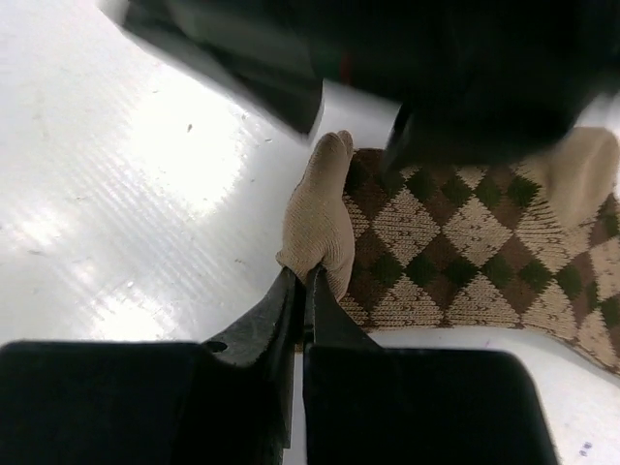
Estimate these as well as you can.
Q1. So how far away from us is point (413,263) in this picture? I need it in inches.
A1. 6.3in

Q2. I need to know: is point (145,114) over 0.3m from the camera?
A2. no

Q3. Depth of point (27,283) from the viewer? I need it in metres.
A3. 0.144m

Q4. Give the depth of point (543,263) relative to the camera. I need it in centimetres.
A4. 16.3cm

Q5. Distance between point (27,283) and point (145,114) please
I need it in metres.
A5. 0.081m

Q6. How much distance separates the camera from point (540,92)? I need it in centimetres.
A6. 4.8cm

